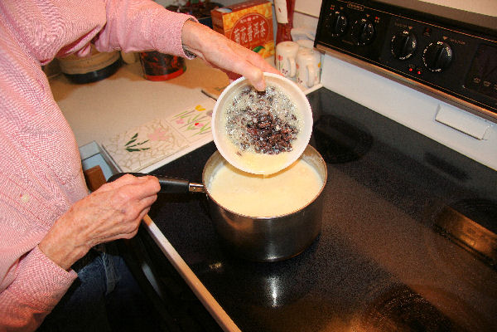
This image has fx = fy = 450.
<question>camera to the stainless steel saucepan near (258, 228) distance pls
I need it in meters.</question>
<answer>Approx. 0.617m.</answer>
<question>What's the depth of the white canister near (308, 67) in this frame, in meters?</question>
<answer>Approx. 1.008m.</answer>
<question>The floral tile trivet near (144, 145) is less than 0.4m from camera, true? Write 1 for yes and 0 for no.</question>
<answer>0</answer>
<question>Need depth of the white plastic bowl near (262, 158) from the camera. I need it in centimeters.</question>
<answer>Approx. 71.0cm.</answer>
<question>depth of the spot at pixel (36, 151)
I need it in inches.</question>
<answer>Approx. 24.5in.</answer>
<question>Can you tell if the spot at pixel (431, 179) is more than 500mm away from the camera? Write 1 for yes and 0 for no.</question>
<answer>1</answer>
